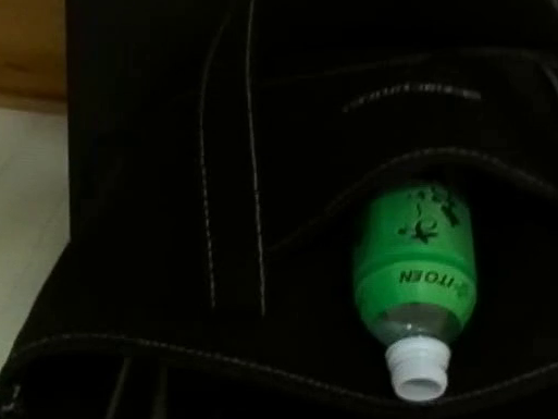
Would taping a card over the left half of the image leave the bottle @ [416, 253] mostly uncovered? -> Yes.
If the image were cropped to keep only x >= width / 2, would the bottle @ [416, 253] be cut out? -> No.
